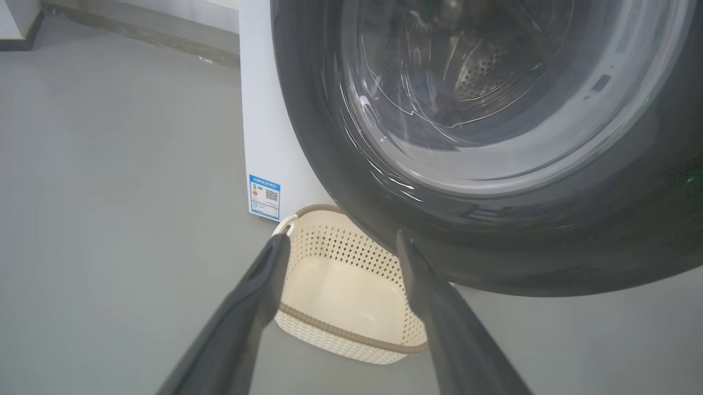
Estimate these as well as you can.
> How far off is the basket at <340, 291> from whoever took this picture?
From the lens, the basket at <340, 291> is about 0.522 metres away.
> How far off is the surface at <640, 326> from whoever took this picture?
From the lens, the surface at <640, 326> is about 0.616 metres away.
> How far off is the surface at <544, 353> from whoever took this picture?
From the lens, the surface at <544, 353> is about 0.511 metres away.
> How far off is the surface at <511, 114> from whoever took this picture?
From the lens, the surface at <511, 114> is about 0.377 metres away.
> How far off is the surface at <374, 353> from whoever took this picture?
From the lens, the surface at <374, 353> is about 0.357 metres away.
> How far off is the surface at <100, 98> from whoever took this picture?
From the lens, the surface at <100, 98> is about 0.761 metres away.
> Give me the range from the camera to the surface at <528, 74>.
The range from the camera to the surface at <528, 74> is 0.344 metres.
> Report the depth value at the surface at <382, 288>.
The camera sees the surface at <382, 288> at a depth of 0.543 metres.
